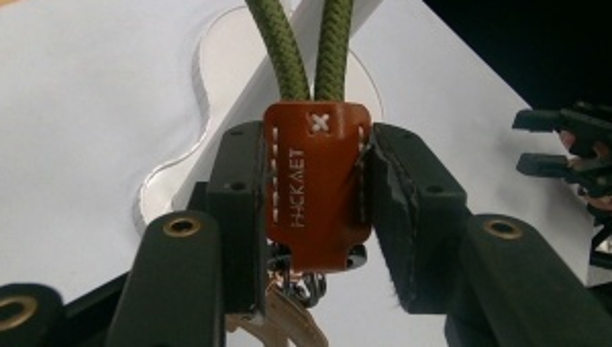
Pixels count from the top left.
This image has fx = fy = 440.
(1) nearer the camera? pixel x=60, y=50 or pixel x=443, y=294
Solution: Pixel x=443, y=294.
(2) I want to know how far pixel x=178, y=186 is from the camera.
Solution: Approx. 26.1 centimeters.
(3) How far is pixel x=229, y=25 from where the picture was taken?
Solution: Approx. 34.5 centimeters.
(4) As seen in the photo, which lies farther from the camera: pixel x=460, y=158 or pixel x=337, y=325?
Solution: Pixel x=460, y=158.
